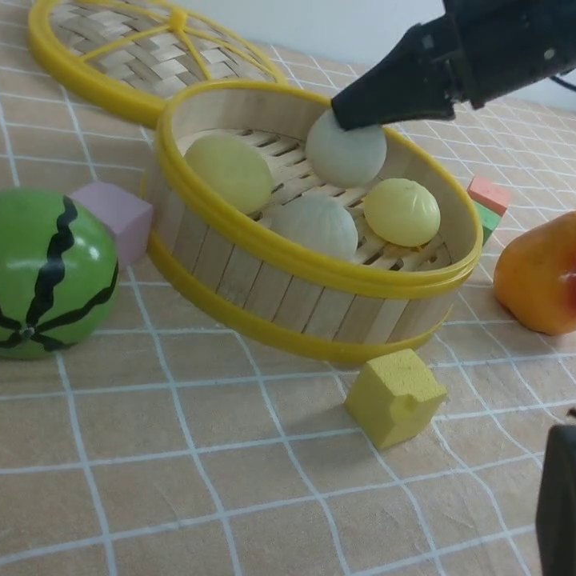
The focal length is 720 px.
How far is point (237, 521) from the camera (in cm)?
31.1
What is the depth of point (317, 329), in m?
0.406
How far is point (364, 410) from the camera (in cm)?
38.4
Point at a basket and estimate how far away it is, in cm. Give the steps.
Pixel: (337, 310)
Opposite edges: (155, 153), (453, 298)
Size in the image = √((453 - 155)² + (298 - 153)²) = 331 px
True size ≈ 19.5 cm
Depth = focal length × true size / size in the image = 720 × 19.5 / 331 = 42.4 cm
